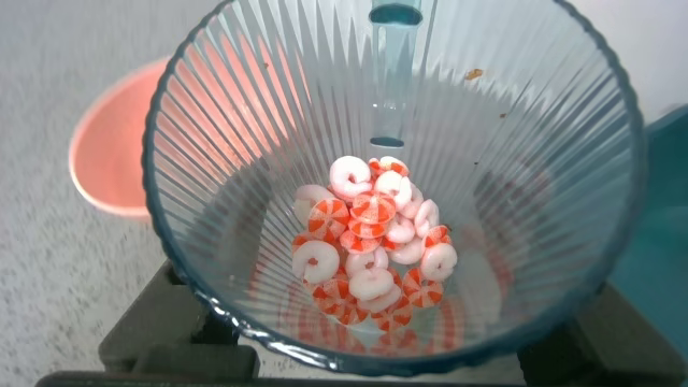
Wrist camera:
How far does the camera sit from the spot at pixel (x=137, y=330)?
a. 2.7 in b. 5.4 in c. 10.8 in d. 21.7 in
a
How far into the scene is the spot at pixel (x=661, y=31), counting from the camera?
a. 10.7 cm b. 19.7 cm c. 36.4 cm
c
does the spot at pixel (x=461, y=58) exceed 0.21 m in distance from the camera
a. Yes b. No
b
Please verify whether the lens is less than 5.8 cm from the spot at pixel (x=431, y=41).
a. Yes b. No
b
